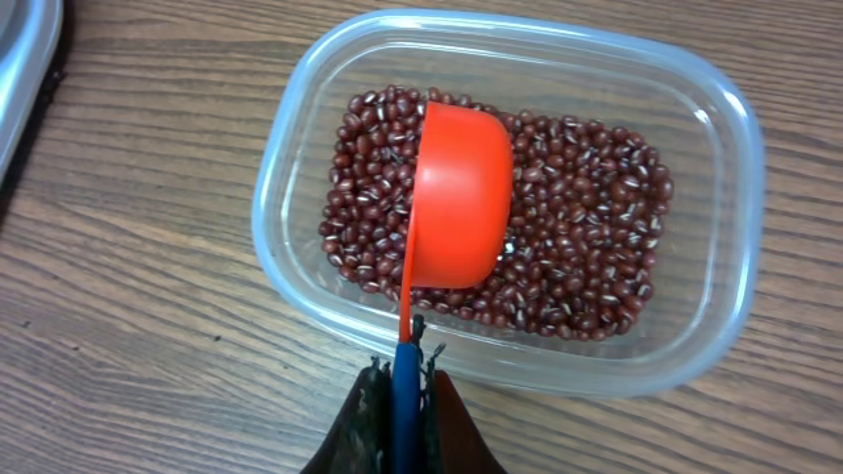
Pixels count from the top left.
does the tool need to go right to center on the orange scoop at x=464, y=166
Reply YES or NO.
YES
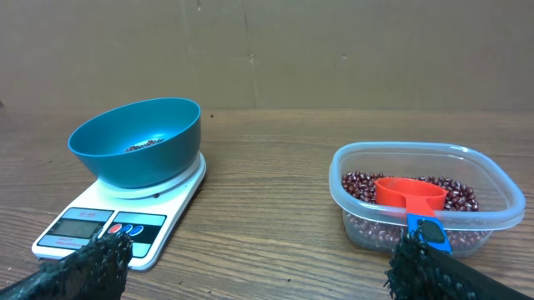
does the tool need to go right to center on the white scale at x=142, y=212
Reply YES or NO.
NO
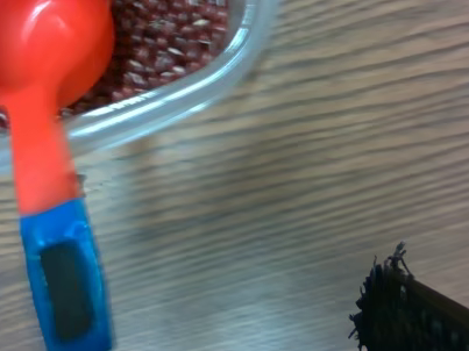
does the tool need to go right to center on the orange scoop
Reply YES or NO.
NO
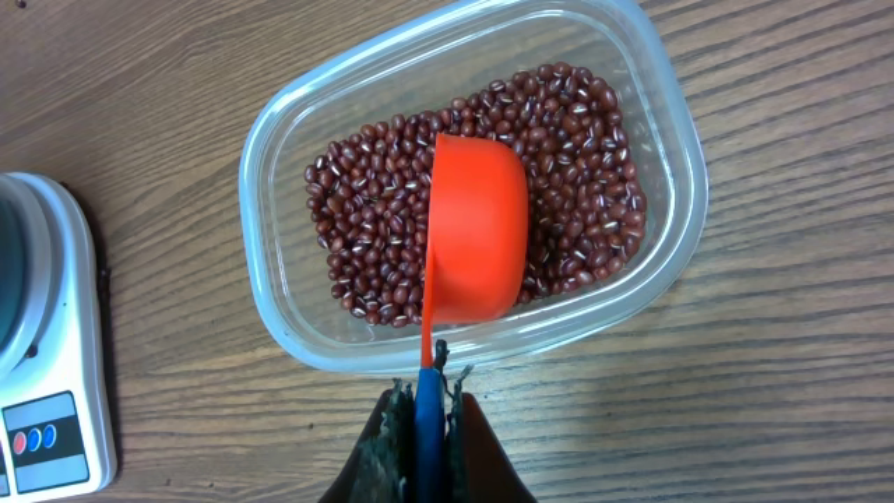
does the tool need to go right to center on the scale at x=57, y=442
Reply YES or NO.
NO
